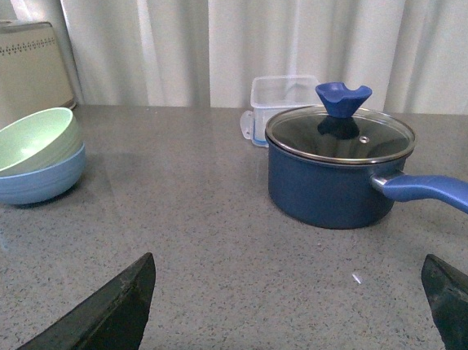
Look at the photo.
**Question:** How far is the blue handle near (451, 199) displaced sideways from the gripper fingers in centimeters? A rough figure will do.
**Answer:** 14 cm to the right

**Question:** Please report the distance between the lens and the blue handle near (451, 199). [centimeters] A rough figure will do.
**Answer:** 25 cm

